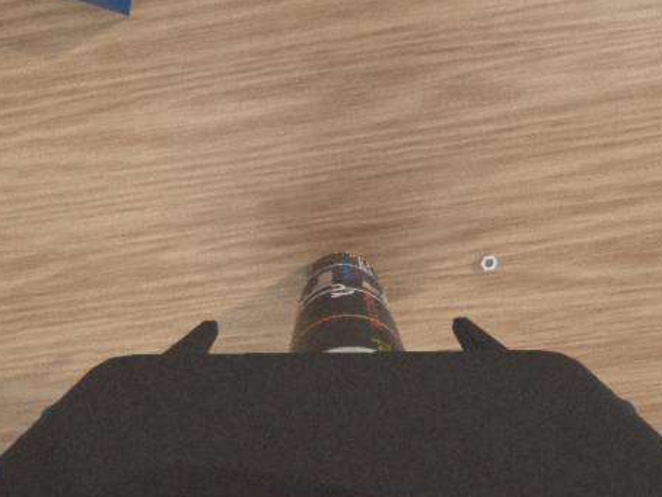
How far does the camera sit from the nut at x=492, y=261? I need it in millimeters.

254 millimeters

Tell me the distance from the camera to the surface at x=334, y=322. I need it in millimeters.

149 millimeters

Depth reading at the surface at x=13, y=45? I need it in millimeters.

222 millimeters

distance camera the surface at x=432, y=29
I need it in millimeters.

221 millimeters

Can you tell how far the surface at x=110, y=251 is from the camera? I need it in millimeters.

254 millimeters

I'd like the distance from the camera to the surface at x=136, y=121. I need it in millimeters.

233 millimeters

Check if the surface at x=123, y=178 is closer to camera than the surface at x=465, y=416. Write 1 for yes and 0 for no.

0

